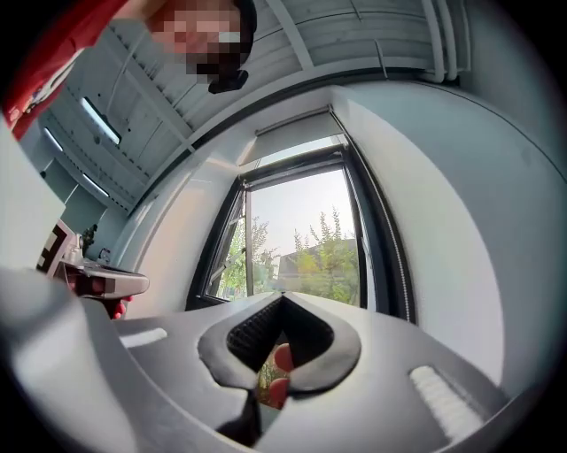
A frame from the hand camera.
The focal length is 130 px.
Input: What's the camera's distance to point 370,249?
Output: 34.7 cm.
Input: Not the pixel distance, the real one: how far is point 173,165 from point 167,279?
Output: 243.5 cm.
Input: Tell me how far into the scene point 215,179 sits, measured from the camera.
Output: 71.3 cm.
